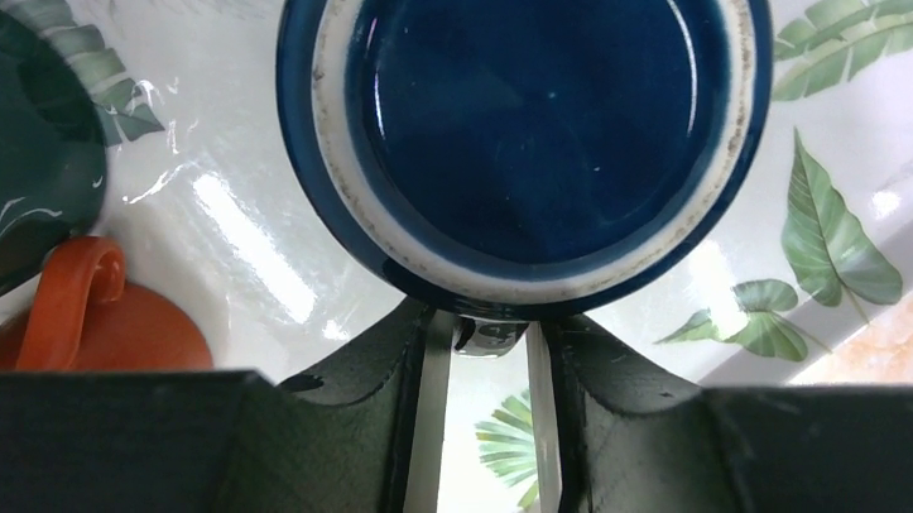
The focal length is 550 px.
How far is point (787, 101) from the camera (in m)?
0.181
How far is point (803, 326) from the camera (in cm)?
20.8
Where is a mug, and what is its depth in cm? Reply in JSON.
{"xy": [524, 46], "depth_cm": 8.7}
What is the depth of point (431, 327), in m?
0.102
